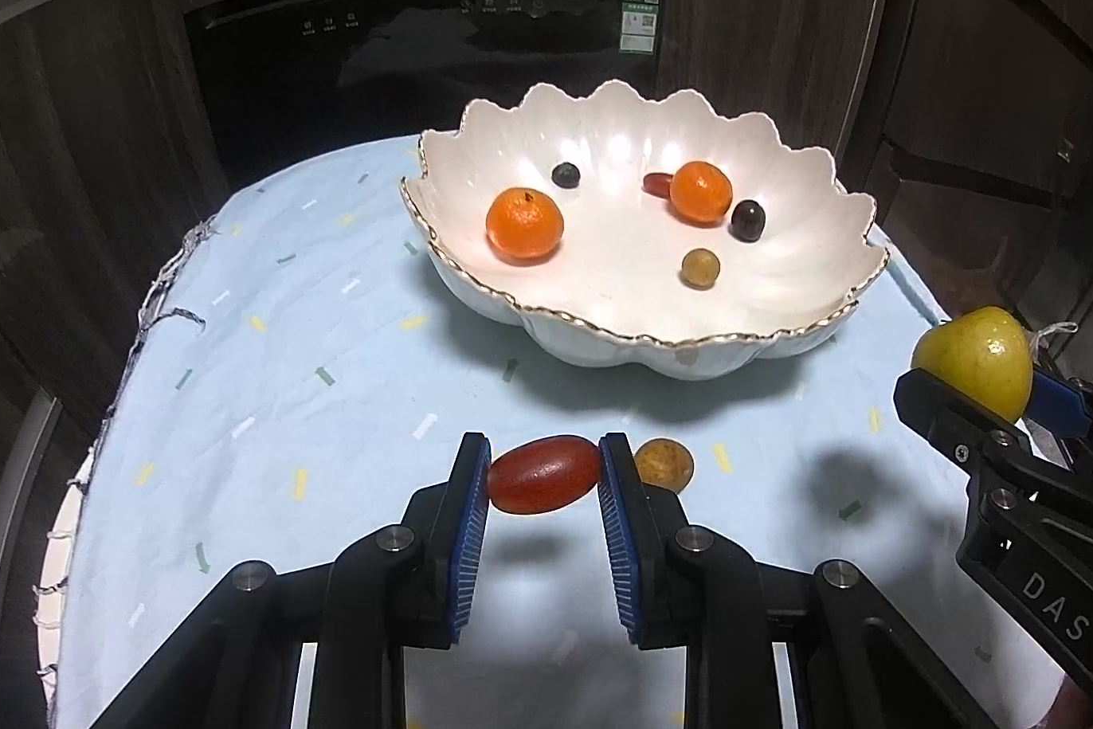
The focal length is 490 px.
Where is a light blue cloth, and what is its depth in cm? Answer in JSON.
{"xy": [542, 714], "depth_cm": 13.2}
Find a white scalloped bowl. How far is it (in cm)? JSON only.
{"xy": [609, 300], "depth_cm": 27.3}
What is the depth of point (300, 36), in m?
0.457
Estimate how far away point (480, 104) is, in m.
0.326
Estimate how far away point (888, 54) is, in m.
0.484
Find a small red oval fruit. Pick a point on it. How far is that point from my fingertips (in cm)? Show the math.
Where the fingertips would meet: pixel (541, 449), depth ≈ 13.1 cm
Small red oval fruit: pixel (542, 476), depth ≈ 11.1 cm
Forward = object depth - fingertip depth = 11.1 - 13.1 = -2.0 cm
Right of the fingertips ≈ 0.0 cm
Down from the fingertips ≈ 0.2 cm
Straight-line distance = √(forward² + right² + down²) = √((-2.0)² + 0.0² + 0.2²) = 2.0 cm
